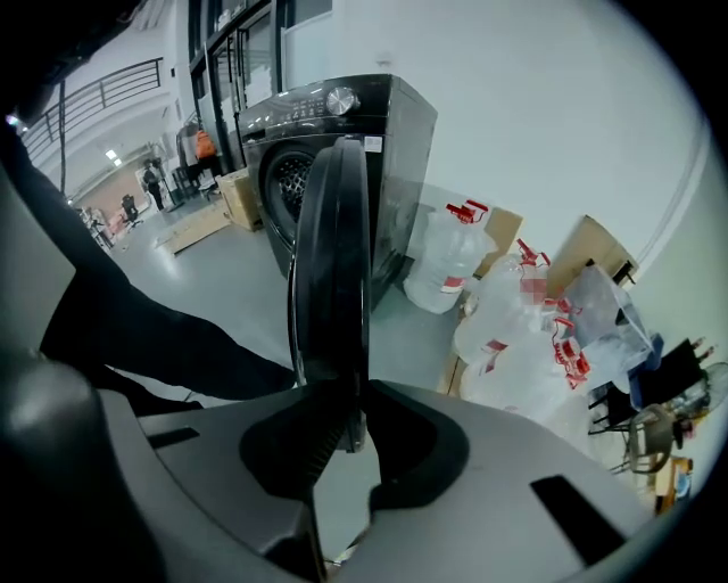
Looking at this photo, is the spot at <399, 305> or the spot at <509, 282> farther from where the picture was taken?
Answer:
spot at <399, 305>
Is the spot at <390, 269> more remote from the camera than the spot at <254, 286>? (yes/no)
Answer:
no
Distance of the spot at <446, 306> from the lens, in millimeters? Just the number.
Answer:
832
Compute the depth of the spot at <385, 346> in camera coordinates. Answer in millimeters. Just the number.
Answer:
765
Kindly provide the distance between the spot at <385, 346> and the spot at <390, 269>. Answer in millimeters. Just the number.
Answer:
364
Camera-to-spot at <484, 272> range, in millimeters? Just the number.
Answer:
1039
